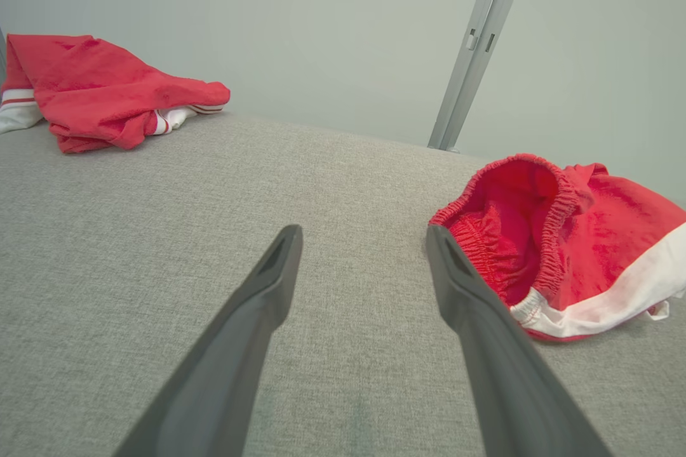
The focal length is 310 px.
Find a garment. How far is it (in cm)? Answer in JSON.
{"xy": [520, 221], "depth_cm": 21.5}
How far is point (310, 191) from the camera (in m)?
0.28
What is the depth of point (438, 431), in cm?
15.5
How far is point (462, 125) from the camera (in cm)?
75.7
